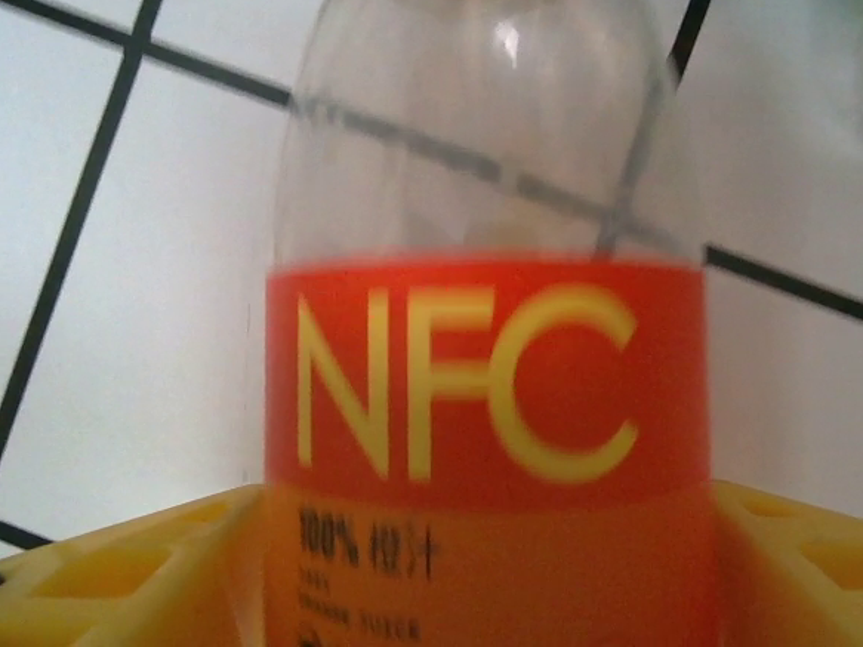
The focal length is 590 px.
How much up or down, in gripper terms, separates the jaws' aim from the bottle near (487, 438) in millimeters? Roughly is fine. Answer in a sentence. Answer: In the eye-in-hand camera, the up/down gap between the gripper's aim and the bottle near (487, 438) is 37 mm up.
